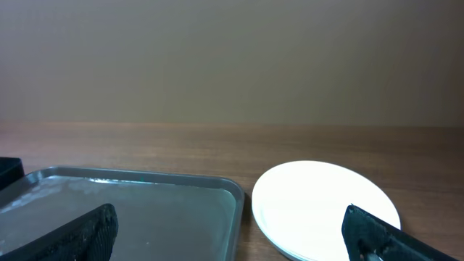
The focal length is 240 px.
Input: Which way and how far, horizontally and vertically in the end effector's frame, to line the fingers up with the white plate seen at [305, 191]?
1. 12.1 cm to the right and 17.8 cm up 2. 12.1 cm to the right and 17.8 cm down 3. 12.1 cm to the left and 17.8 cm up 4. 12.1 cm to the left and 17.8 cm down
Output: 2. 12.1 cm to the right and 17.8 cm down
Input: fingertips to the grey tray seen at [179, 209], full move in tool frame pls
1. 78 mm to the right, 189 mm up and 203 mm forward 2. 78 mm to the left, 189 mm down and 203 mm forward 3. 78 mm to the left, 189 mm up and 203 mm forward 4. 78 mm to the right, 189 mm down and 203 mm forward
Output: 2. 78 mm to the left, 189 mm down and 203 mm forward
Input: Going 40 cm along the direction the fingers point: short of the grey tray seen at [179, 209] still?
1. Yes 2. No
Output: 2. No
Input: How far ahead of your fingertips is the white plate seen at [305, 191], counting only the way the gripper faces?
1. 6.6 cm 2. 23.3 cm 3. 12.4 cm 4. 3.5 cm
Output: 2. 23.3 cm
